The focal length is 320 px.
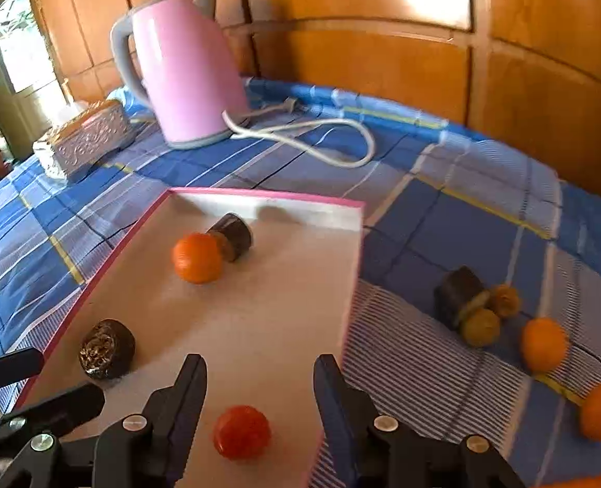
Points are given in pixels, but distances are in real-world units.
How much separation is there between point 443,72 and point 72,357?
0.53m

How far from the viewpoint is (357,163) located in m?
0.35

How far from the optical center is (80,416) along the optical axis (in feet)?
0.33

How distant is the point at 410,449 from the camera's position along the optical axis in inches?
2.50

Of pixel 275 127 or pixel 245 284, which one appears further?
pixel 275 127

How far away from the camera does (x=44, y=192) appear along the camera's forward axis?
0.45m

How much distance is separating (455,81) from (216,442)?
1.565 ft

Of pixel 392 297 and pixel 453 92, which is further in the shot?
pixel 453 92

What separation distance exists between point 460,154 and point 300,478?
15.15 inches

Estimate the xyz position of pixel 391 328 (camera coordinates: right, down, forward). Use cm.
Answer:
(6.2, 5.5, 20.4)

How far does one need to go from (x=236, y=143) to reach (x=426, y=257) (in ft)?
0.99

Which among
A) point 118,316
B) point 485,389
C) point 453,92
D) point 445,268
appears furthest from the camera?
point 453,92

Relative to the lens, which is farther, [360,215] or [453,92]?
[453,92]

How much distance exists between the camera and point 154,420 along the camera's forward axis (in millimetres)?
69

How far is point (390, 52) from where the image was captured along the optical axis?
392 mm

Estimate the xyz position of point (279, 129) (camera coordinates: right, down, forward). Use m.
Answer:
(-0.026, -0.166, 0.442)

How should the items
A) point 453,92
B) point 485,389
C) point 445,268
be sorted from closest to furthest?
point 485,389
point 445,268
point 453,92

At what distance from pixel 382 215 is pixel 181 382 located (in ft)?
0.79

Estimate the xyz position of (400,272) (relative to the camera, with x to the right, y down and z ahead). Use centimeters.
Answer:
(7.8, 2.1, 24.1)

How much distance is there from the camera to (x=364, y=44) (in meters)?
0.41

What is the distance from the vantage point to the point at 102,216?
1.101 feet

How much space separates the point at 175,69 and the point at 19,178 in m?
0.57

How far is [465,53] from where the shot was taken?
0.33m
